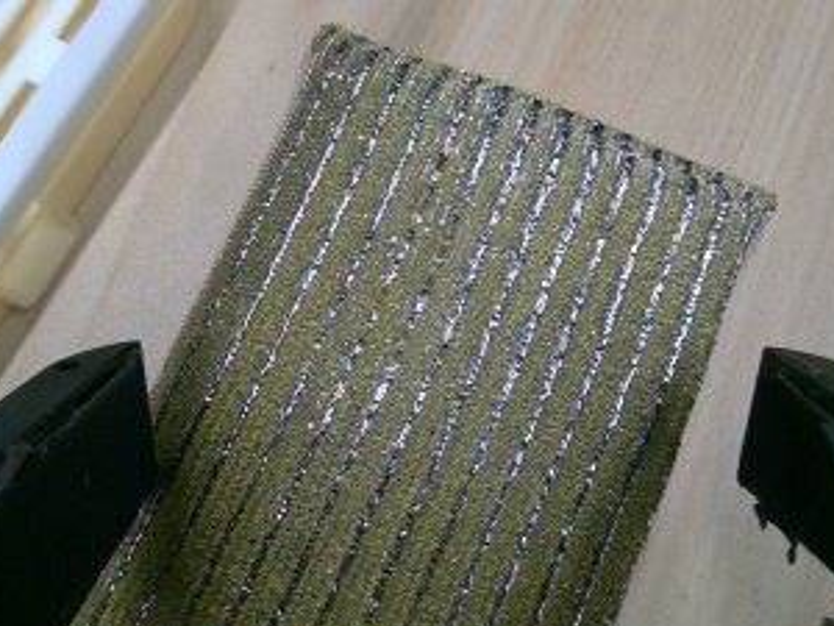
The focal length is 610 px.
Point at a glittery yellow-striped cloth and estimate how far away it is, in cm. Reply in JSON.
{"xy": [426, 393], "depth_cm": 10.1}
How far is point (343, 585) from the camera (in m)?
0.091
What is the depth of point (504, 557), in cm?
10.6
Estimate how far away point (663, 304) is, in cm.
11.7
